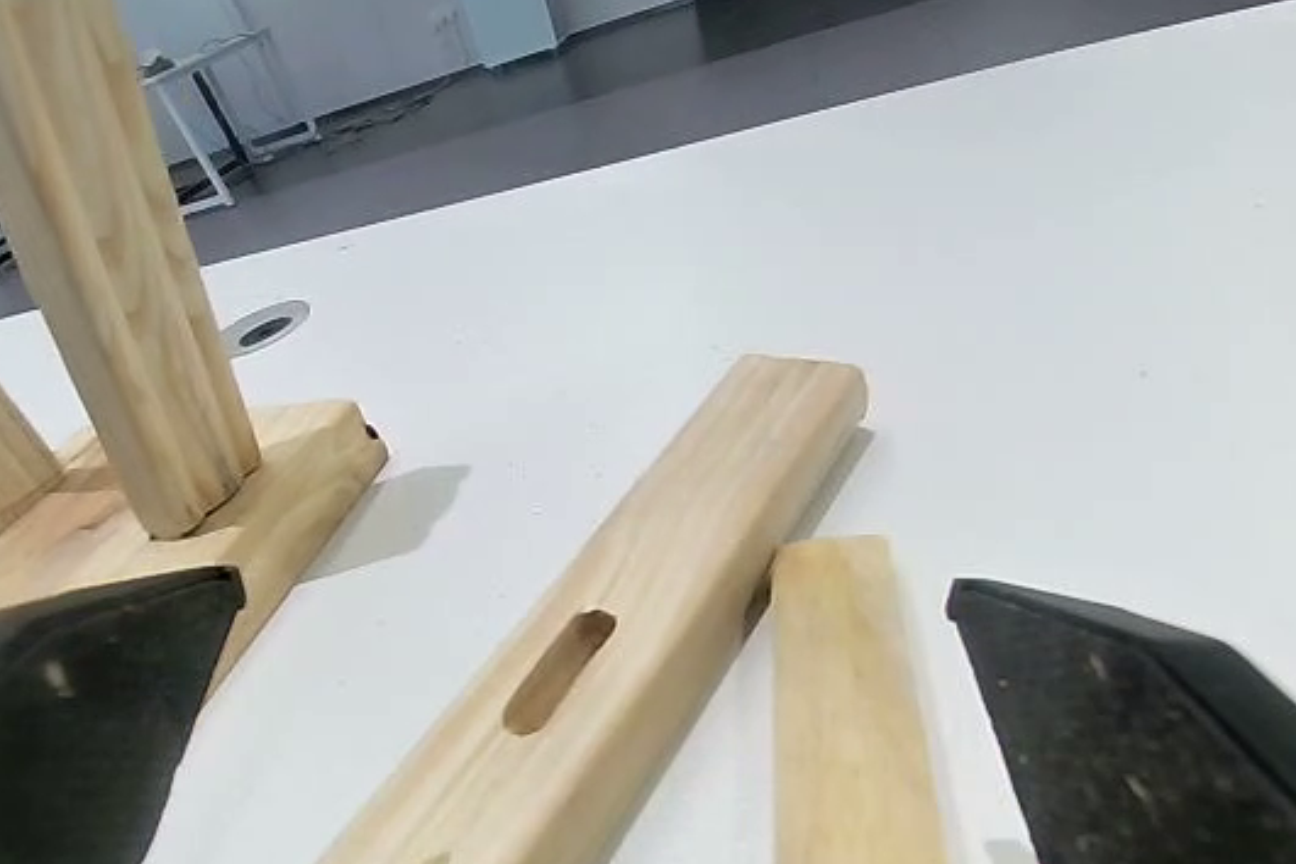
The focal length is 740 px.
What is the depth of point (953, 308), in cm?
23.0
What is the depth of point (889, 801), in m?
0.121
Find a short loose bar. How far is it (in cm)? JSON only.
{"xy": [862, 796], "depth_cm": 12.3}
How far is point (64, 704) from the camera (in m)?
0.068
